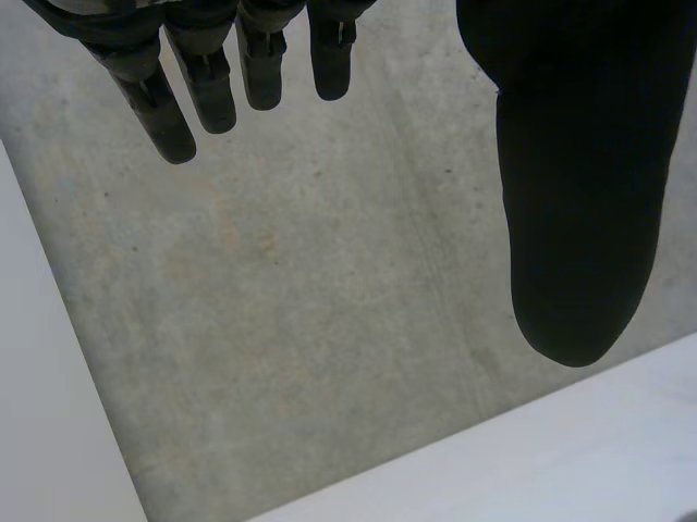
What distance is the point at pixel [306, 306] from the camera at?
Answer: ~0.684 meters
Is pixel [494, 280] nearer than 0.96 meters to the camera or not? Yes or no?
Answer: yes
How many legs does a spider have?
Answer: A spider has eight legs.
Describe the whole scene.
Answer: Four dark robotic fingers reach in from the top left, and a larger, smooth black digit hangs down on the right. Behind them is a mottled grey surface that looks like concrete. Plain white surfaces border it on the left and along the bottom right.
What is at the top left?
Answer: Black robot fingers
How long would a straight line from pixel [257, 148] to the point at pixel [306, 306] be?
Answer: ~0.261 meters
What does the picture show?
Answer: A robot hand with dark fingers is held above a grey, concrete-like surface with white surfaces at the edges.
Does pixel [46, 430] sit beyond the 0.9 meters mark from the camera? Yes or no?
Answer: no
